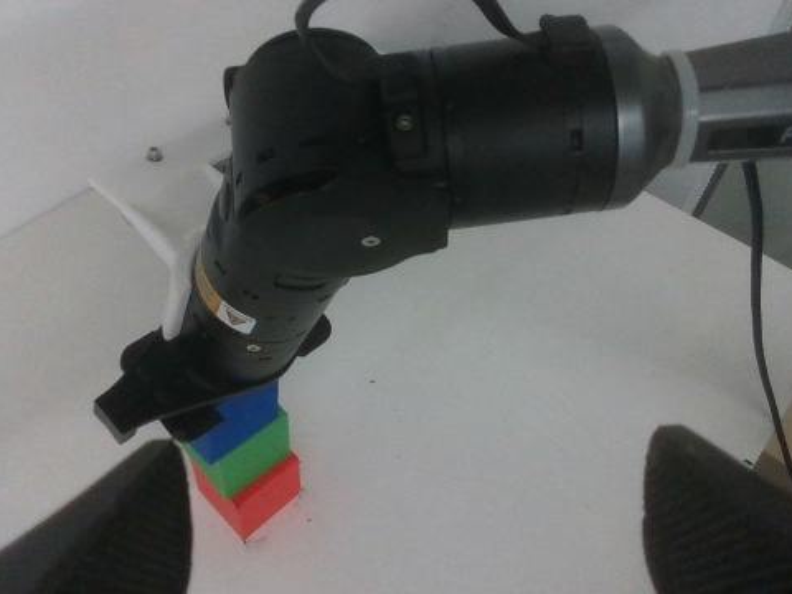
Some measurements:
- TCP correction for the red cube at (x=254, y=497): left: 0.090 m, down: 0.219 m
- the red cube at (x=254, y=497) depth along approach from the gripper tips: 0.291 m
